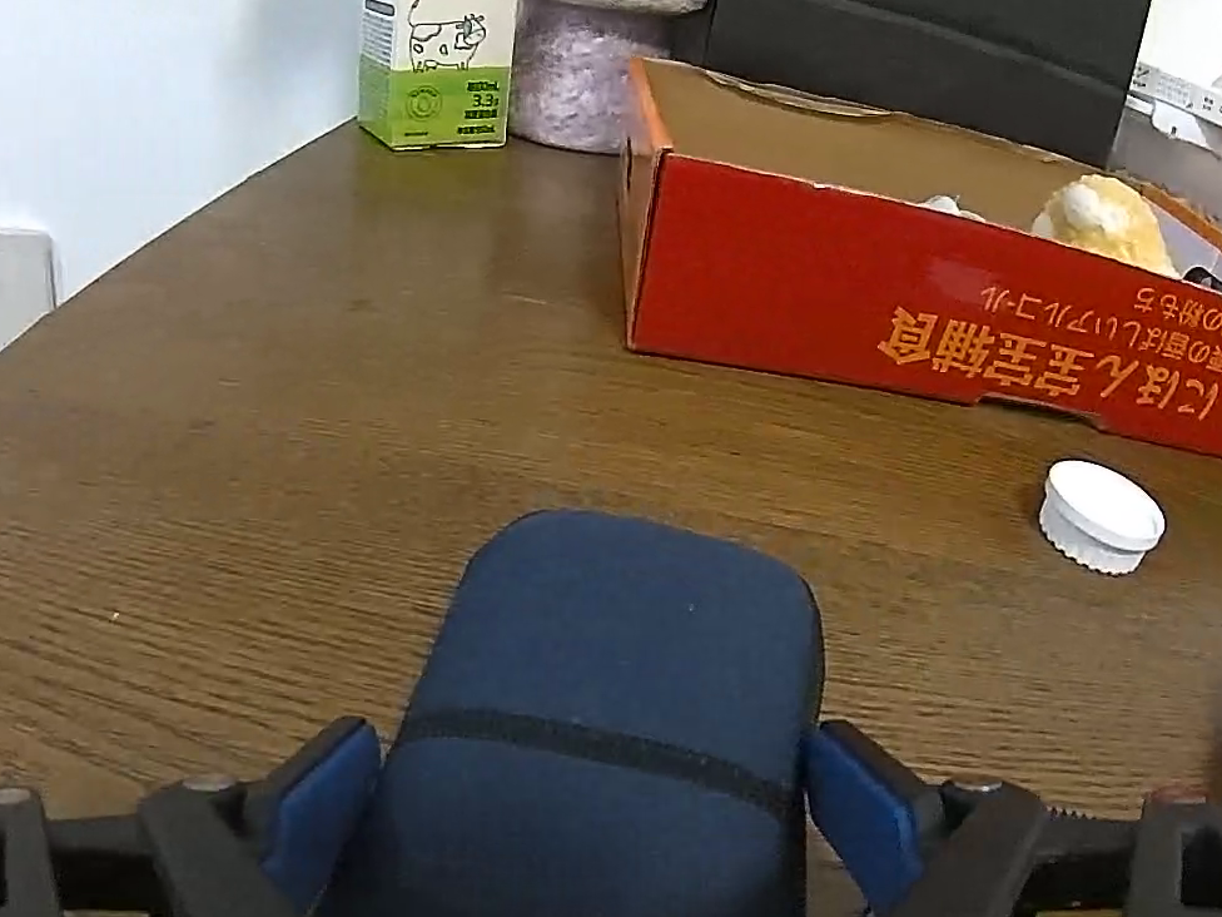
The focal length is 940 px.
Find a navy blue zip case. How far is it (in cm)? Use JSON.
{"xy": [612, 677], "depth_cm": 15.5}
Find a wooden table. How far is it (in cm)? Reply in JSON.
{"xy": [160, 430], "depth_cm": 24.4}
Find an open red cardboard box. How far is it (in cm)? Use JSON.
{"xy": [952, 316], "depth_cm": 30.2}
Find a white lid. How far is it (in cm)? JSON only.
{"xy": [1103, 515], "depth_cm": 25.0}
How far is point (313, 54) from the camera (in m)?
0.627
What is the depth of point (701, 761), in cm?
14.2
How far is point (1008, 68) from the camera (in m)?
0.464
